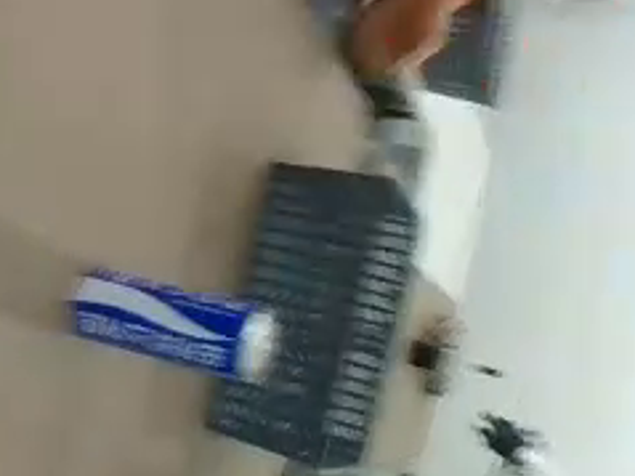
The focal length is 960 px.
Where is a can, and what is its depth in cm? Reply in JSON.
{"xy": [168, 323], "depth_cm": 65.0}
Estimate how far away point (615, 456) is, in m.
4.304
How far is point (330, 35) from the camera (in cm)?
100.9
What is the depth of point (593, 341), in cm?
438.0
